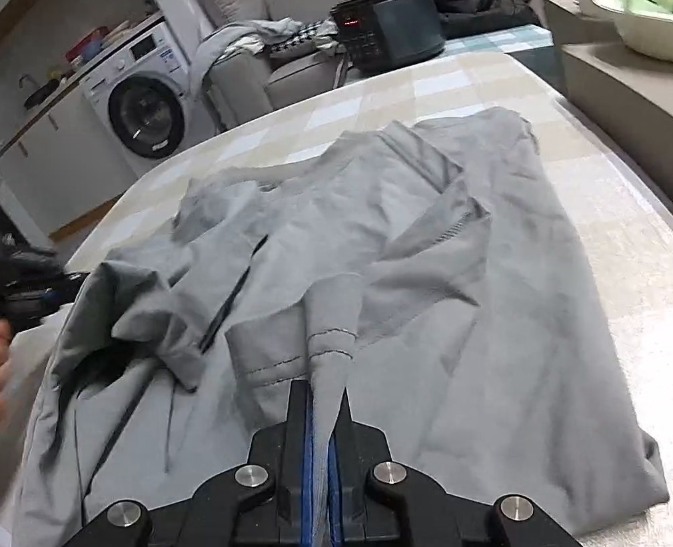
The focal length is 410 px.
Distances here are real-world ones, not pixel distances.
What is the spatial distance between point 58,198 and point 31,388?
2.681 meters

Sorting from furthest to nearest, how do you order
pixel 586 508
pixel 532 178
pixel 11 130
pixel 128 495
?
1. pixel 11 130
2. pixel 532 178
3. pixel 128 495
4. pixel 586 508

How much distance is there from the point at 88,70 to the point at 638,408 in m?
2.458

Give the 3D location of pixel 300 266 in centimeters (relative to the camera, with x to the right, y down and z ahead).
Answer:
(-2.1, -0.4, 24.1)

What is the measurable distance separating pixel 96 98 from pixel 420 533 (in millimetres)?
2361

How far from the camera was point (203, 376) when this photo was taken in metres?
0.198

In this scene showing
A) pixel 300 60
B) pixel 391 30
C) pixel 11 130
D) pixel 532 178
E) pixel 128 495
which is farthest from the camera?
pixel 11 130

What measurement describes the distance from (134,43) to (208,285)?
1.997 meters

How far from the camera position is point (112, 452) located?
17.8 centimetres

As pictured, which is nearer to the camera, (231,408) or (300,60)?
(231,408)

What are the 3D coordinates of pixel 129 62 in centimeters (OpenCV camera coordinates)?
(-101.3, -107.8, 164.2)

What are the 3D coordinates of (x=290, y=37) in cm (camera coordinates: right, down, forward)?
(-18.3, -102.7, 153.8)

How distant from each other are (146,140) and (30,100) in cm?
105.8

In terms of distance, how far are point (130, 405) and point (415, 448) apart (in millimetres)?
157

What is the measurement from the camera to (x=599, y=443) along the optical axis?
109 mm

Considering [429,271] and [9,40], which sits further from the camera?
[9,40]

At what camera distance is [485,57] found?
510 millimetres

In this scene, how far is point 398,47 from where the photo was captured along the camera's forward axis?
0.887m

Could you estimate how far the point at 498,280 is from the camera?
18.3 centimetres

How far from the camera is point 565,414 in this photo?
0.123m

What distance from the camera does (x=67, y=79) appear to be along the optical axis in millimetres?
1840

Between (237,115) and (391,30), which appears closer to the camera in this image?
(391,30)

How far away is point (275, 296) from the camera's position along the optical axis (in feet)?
0.742
